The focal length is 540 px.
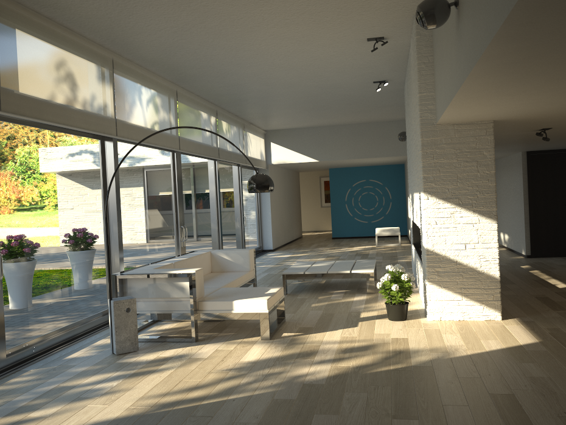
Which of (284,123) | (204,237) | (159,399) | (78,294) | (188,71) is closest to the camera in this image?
(159,399)

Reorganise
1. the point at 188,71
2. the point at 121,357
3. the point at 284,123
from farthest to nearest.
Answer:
the point at 284,123 → the point at 188,71 → the point at 121,357

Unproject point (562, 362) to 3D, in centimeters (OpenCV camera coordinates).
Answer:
(203, 109, 394)

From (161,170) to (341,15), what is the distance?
3411 mm

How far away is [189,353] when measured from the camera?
4.65 metres

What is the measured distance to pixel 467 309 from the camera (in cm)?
535

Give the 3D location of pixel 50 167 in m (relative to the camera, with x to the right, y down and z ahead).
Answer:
(-2.22, -0.43, 5.14)

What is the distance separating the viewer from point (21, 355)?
4.57 meters

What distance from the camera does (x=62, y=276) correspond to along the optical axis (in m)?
5.27

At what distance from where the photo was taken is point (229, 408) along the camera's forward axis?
3.37m

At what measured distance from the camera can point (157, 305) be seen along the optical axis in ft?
16.9

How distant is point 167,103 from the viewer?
7566 mm

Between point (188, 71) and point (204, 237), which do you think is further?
point (204, 237)

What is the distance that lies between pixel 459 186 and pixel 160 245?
13.1 feet

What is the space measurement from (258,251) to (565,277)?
722 centimetres

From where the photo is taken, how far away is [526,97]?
404 cm

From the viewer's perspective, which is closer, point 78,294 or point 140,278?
point 140,278

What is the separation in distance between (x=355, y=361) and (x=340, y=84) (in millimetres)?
5329

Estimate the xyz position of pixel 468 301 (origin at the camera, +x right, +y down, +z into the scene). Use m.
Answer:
(1.83, 0.88, 5.34)

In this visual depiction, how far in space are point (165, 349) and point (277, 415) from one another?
1881 mm

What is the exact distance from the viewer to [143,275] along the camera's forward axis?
16.7 feet

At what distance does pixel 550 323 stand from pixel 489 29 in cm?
357
